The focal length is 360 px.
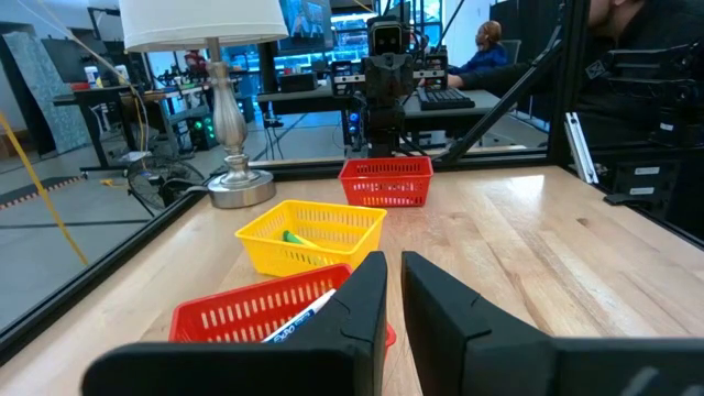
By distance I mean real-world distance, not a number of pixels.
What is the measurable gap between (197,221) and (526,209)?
54.3 centimetres

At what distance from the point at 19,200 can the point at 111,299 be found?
4216 mm

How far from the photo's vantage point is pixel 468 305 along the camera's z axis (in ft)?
0.229

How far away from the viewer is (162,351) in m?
0.036

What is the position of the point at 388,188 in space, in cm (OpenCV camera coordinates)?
(5.7, -2.2, 59.5)

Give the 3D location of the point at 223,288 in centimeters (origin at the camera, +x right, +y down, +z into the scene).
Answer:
(-15.5, 10.3, 42.0)

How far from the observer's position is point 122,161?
3706 mm

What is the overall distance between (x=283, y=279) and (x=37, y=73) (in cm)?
497.9

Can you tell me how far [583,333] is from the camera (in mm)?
313

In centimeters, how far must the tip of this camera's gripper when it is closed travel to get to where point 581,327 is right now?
30.3

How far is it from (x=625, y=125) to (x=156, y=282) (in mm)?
952

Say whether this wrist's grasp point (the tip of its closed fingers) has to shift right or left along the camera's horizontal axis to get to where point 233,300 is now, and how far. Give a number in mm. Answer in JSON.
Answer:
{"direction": "left", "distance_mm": 117}

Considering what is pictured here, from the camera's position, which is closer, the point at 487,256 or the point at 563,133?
the point at 487,256

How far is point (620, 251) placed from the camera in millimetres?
425

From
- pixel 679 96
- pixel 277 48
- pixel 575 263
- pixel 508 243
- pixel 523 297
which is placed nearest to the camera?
pixel 523 297

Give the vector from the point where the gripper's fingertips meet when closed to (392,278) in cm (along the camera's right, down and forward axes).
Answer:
(3.3, 7.1, 30.5)

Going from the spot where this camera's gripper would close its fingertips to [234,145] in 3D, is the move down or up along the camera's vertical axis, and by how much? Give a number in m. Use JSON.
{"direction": "up", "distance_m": 0.122}

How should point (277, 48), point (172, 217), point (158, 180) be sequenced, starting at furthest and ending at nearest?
point (158, 180)
point (277, 48)
point (172, 217)

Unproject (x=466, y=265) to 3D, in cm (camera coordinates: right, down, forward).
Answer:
(13.4, 7.7, 42.6)

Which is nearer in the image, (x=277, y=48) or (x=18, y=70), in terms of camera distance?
(x=277, y=48)

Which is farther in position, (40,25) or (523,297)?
(40,25)

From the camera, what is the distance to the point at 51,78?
12.514ft

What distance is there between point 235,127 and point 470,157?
1.612 ft

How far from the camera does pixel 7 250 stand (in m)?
2.467

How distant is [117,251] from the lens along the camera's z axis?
0.493 m

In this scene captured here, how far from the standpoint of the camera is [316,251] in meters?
0.382

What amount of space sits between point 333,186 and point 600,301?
0.493 meters
